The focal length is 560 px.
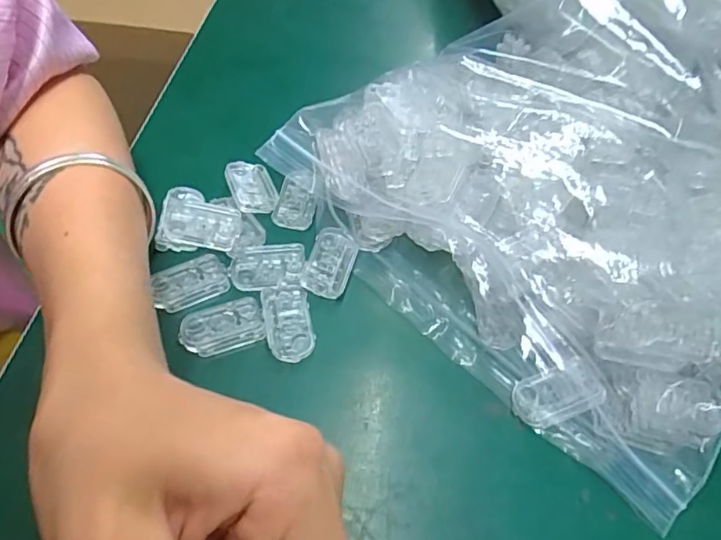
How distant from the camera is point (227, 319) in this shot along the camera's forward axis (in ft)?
0.85

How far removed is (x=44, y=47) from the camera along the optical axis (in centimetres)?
24.3

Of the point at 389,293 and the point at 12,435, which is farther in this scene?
the point at 389,293

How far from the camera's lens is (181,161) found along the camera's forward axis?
0.987 ft

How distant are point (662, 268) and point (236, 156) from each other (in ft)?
0.70

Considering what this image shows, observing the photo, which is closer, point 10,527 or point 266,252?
point 10,527

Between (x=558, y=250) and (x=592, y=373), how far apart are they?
57mm

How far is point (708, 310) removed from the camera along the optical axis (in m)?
0.22

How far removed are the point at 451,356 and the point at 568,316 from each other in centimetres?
5.5

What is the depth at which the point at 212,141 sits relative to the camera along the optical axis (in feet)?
1.03

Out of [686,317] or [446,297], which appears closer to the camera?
[686,317]

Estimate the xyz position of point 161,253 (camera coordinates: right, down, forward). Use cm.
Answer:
(-9.9, -0.8, 27.8)

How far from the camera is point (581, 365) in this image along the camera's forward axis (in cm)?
23.6

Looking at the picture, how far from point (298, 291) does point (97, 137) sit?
0.378ft

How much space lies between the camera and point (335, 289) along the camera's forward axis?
271 millimetres

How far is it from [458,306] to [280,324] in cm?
8.5

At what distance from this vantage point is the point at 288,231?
288mm

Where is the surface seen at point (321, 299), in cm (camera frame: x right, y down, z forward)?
(-1.9, 1.4, 27.0)

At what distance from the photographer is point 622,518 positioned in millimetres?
221

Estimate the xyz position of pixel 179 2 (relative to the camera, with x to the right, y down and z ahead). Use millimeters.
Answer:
(-367, -544, 1139)

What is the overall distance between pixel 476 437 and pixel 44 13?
259mm
